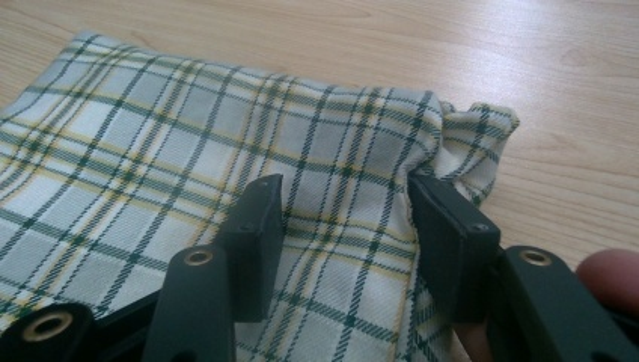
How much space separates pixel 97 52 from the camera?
116 millimetres

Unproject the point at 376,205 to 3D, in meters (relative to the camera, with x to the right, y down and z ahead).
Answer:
(0.016, 0.007, 0.090)

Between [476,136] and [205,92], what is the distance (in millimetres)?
83

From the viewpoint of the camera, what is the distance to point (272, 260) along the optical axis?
77mm

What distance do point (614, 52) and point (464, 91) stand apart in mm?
82

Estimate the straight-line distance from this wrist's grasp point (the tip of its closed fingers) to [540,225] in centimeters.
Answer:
6.8

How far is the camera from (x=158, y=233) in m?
0.087

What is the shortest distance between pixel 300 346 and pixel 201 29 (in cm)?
17.8

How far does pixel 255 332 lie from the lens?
0.079 m

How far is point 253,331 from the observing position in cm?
7.9

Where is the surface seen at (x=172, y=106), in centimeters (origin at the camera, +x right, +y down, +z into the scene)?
(-4.6, -2.3, 10.2)

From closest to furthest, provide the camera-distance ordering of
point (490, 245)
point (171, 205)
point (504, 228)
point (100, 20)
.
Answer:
point (490, 245)
point (171, 205)
point (504, 228)
point (100, 20)

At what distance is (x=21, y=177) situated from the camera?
9.5 cm

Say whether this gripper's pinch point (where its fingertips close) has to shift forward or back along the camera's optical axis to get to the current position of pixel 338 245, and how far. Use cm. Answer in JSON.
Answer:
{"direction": "back", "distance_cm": 2.4}

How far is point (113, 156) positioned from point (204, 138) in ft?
0.086

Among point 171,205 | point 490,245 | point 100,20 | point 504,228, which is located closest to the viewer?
point 490,245

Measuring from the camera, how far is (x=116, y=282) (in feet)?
0.267

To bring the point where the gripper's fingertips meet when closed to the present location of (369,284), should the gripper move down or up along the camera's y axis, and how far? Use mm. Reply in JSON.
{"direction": "down", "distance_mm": 19}

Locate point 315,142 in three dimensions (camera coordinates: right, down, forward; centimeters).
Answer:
(-0.1, -1.1, 9.7)

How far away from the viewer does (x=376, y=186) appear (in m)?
0.091

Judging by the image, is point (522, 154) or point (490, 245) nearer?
point (490, 245)

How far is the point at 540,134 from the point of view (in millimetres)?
134

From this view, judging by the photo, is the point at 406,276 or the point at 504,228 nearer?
the point at 406,276

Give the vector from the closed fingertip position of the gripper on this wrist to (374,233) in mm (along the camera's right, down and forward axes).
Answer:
(6, 7, -24)

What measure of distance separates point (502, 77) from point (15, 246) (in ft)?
0.628

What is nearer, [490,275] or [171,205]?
[490,275]

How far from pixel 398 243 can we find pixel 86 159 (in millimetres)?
92
